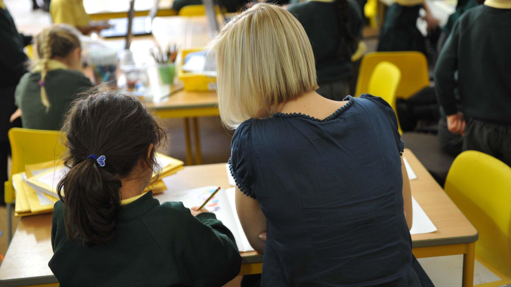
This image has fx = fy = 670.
When the grey trousers located at (334,90) and the blonde woman located at (311,163) are compared by camera distance, the farther is the grey trousers.
The scene depth at the yellow storage tray located at (193,77) is 2.8 meters.
The camera is separated from the dark green school sweater located at (149,250) by 1.5 meters.
Relative to the camera, point (1,126) is deeper than point (347,242) by 1.5 meters.
The child in dark uniform located at (124,212) lies at roughly 1.5 meters from the camera.
The camera is separated from point (478,62) by 2.2 meters.
